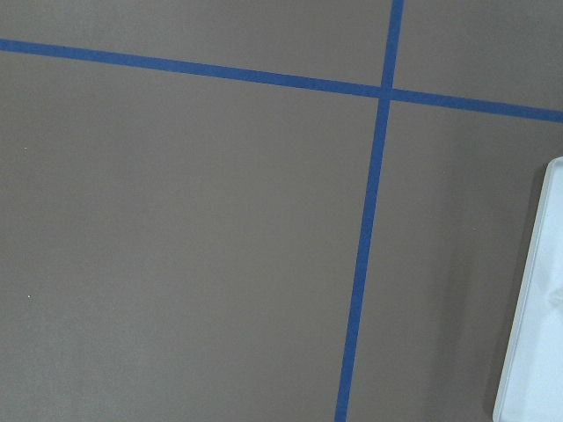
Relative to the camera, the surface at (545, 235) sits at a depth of 0.350 m.
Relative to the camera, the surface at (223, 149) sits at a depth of 0.356 m.
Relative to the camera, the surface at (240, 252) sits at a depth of 0.359 m.
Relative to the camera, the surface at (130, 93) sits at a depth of 0.357 m.
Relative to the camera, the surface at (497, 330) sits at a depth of 0.356 m.
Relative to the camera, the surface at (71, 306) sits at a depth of 0.362 m.
